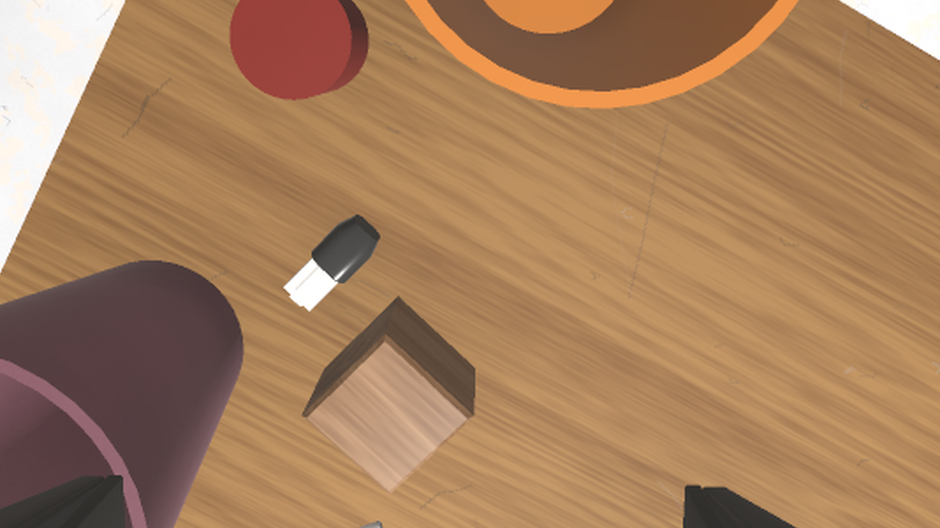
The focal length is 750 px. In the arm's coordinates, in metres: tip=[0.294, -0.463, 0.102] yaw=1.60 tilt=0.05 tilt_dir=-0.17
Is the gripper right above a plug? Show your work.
Plug: at (333, 261)
Spot straight below the gripper: (448, 254)
Error right in the picture ≈ -0.036 m
Error up in the picture ≈ 0.001 m
Picture right, in the arm's axes = (cos(yaw), sin(yaw)) = (cos(1.60), sin(1.60)) = (-0.029, 1.000)
Picture up, in the arm's axes = (-sin(yaw), cos(yaw)) = (-1.000, -0.029)
Move = error right · picture right + error up · picture up = -0.036 · (-0.029, 1.000) + 0.001 · (-1.000, -0.029) = (0.000, -0.036) m
Target = tip + move = (0.294, -0.463) + (0.000, -0.036) = (0.294, -0.499) m
Length of the move = √(0.000² + (-0.036)²) = 0.036 m
Lined up (within 0.02 m)? 0.036 ≥ 0.02, so no
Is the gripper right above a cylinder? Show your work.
Cylinder: at (298, 37)
Spot straight below the gripper: (448, 254)
Error right in the picture ≈ -0.041 m
Error up in the picture ≈ 0.071 m
Picture right, in the arm's axes = (cos(yaw), sin(yaw)) = (cos(1.60), sin(1.60)) = (-0.029, 1.000)
Picture up, in the arm's axes = (-sin(yaw), cos(yaw)) = (-1.000, -0.029)
Move = error right · picture right + error up · picture up = -0.041 · (-0.029, 1.000) + 0.071 · (-1.000, -0.029) = (-0.070, -0.043) m
Target = tip + move = (0.294, -0.463) + (-0.070, -0.043) = (0.224, -0.506) m
Length of the move = √((-0.070)² + (-0.043)²) = 0.082 m
Lined up (within 0.02 m)? 0.082 ≥ 0.02, so no
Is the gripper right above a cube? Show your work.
Cube: at (393, 396)
Spot straight below the gripper: (448, 254)
Error right in the picture ≈ -0.014 m
Error up in the picture ≈ -0.034 m
Picture right, in the arm's axes = (cos(yaw), sin(yaw)) = (cos(1.60), sin(1.60)) = (-0.029, 1.000)
Picture up, in the arm's axes = (-sin(yaw), cos(yaw)) = (-1.000, -0.029)
Move = error right · picture right + error up · picture up = -0.014 · (-0.029, 1.000) + (-0.034) · (-1.000, -0.029) = (0.034, -0.013) m
Target = tip + move = (0.294, -0.463) + (0.034, -0.013) = (0.328, -0.476) m
Length of the move = √(0.034² + (-0.013)²) = 0.036 m
Lined up (within 0.02 m)? 0.036 ≥ 0.02, so no
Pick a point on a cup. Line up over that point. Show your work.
Cup: at (104, 368)
Spot straight below the gripper: (448, 254)
Error right in the picture ≈ -0.074 m
Error up in the picture ≈ -0.004 m
Picture right, in the arm's axes = (cos(yaw), sin(yaw)) = (cos(1.60), sin(1.60)) = (-0.029, 1.000)
Picture up, in the arm's axes = (-sin(yaw), cos(yaw)) = (-1.000, -0.029)
Move = error right · picture right + error up · picture up = -0.074 · (-0.029, 1.000) + (-0.004) · (-1.000, -0.029) = (0.006, -0.074) m
Target = tip + move = (0.294, -0.463) + (0.006, -0.074) = (0.300, -0.537) m
Length of the move = √(0.006² + (-0.074)²) = 0.074 m
Lined up already (within 0.02 m)? 0.074 ≥ 0.02, so no
